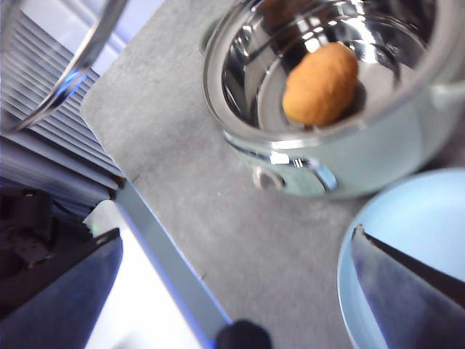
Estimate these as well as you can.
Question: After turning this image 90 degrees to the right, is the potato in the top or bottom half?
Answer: Bottom

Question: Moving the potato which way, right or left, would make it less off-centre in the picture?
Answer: Left

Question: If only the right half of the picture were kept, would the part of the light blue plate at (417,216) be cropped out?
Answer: No

